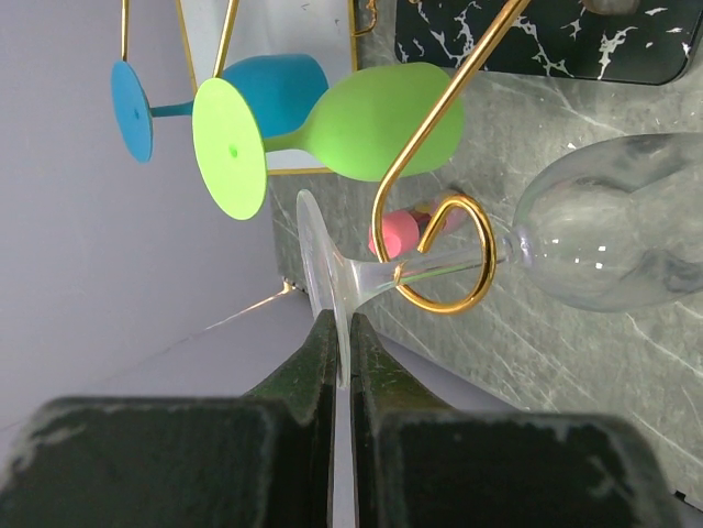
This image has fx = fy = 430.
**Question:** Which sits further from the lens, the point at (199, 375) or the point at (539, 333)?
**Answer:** the point at (199, 375)

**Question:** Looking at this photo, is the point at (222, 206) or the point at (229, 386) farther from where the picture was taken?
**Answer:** the point at (229, 386)

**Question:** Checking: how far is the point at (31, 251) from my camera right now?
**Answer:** around 53.4 cm

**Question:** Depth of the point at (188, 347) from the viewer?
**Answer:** around 70.6 cm

